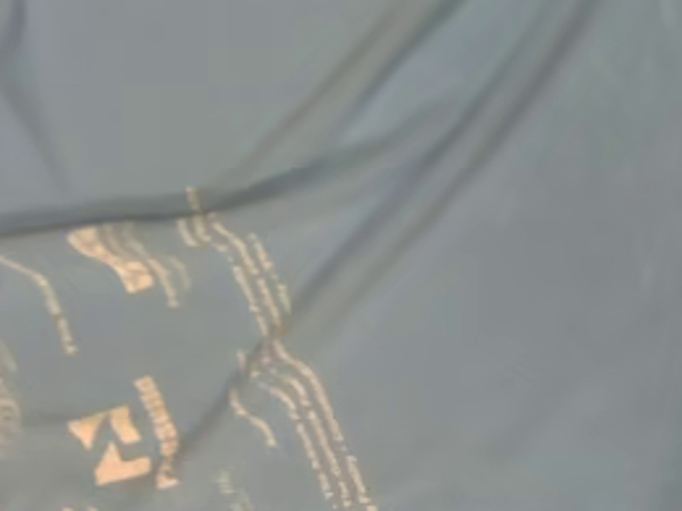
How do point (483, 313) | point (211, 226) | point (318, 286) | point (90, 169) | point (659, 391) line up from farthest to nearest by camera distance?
point (90, 169)
point (211, 226)
point (318, 286)
point (483, 313)
point (659, 391)

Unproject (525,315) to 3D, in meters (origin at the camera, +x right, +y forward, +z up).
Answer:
(0.068, 0.306, -0.022)

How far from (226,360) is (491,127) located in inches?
6.39

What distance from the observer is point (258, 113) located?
356 mm

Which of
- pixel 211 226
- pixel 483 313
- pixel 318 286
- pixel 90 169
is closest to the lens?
pixel 483 313

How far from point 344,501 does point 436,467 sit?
50mm

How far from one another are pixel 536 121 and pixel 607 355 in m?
0.09

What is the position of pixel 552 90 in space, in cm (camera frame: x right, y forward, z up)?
(7.3, 28.8, 5.7)

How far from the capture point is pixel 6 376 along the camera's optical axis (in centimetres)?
46.9

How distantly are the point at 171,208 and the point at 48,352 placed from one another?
11.7cm

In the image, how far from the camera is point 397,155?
12.79 inches

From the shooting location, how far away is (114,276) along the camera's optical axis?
16.33 inches

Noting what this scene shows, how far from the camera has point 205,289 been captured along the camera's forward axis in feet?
1.27

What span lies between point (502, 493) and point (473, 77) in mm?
158

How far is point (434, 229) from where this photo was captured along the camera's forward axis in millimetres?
321

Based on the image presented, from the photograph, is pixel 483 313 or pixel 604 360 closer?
pixel 604 360

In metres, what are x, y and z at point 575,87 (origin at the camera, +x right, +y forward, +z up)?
(0.080, 0.284, 0.057)

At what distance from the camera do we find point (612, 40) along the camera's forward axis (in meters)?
0.28

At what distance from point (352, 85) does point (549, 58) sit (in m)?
0.08

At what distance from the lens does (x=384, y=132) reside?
326 mm

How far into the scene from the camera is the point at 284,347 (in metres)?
0.37

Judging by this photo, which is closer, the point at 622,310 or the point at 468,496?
the point at 622,310

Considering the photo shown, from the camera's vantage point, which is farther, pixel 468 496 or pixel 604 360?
pixel 468 496
